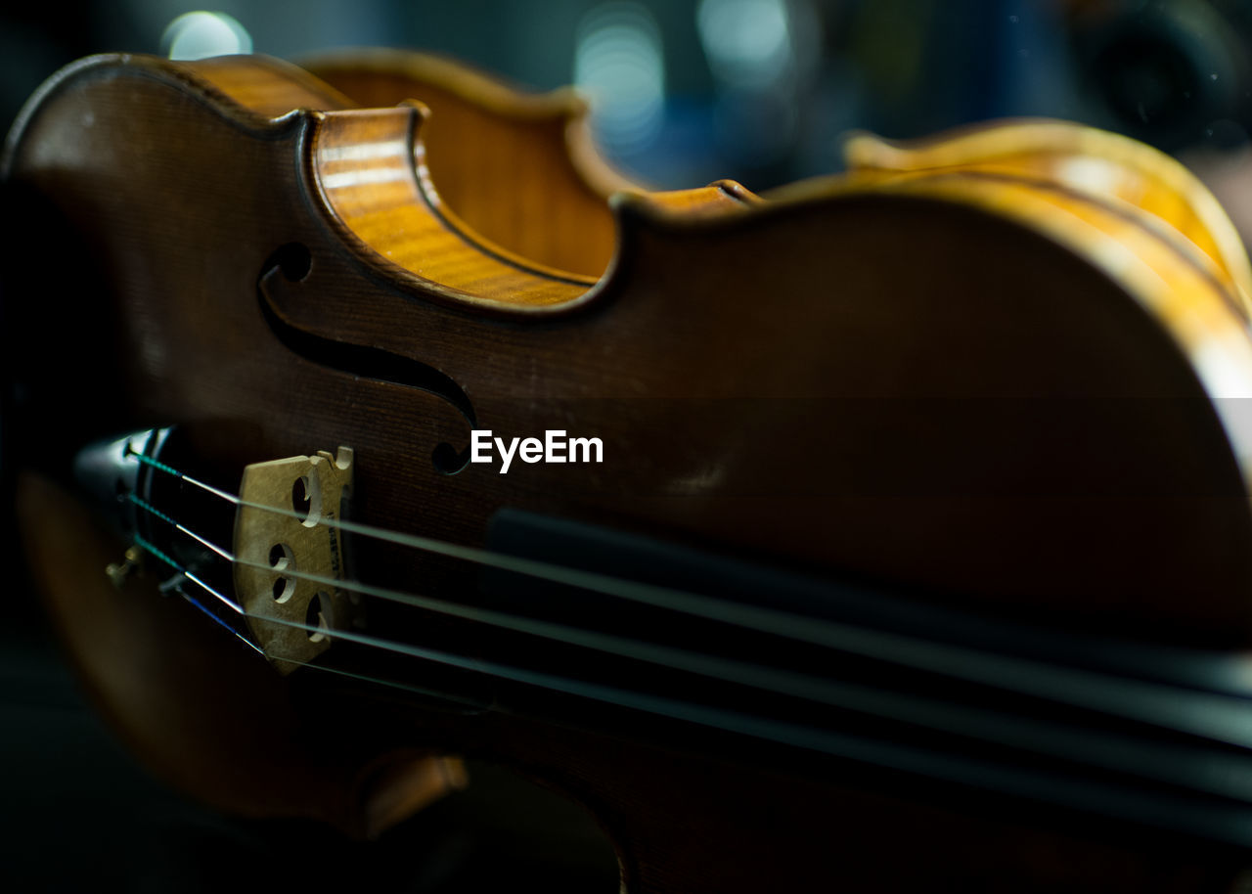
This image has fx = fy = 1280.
| the violin bridge longest dimension | 3.7 cm |
